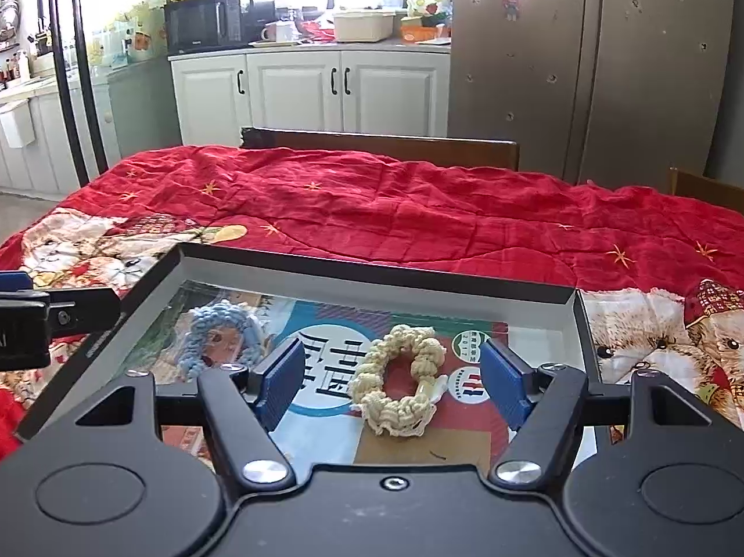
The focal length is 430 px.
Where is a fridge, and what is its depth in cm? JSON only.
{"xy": [592, 26], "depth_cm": 107.1}
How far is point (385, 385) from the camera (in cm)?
25.7
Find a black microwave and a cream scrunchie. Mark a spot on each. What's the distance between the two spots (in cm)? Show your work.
Black microwave: at (211, 21), depth ≈ 167.0 cm
Cream scrunchie: at (404, 416), depth ≈ 22.2 cm
Gap across the image ≈ 138.3 cm
Depth gap = 167.0 - 22.2 = 144.8 cm
Total distance = sqrt(gap across the image^2 + depth gap^2) = sqrt(138.3^2 + 144.8^2) = 200.2 cm
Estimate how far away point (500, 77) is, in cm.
122.3
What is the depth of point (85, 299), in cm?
14.5
